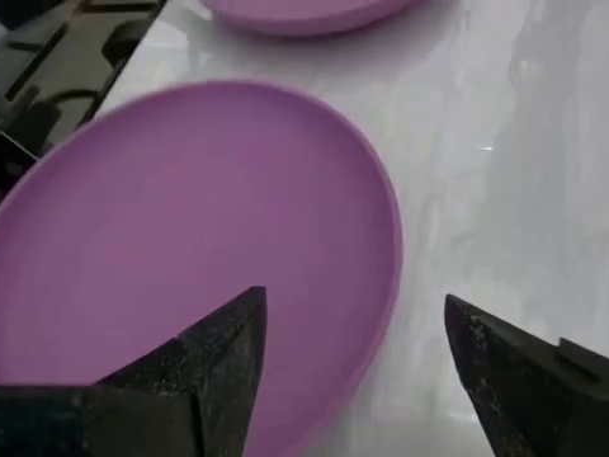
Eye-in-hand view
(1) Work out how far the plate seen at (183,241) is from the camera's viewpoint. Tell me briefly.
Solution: The camera is separated from the plate seen at (183,241) by 0.212 metres.
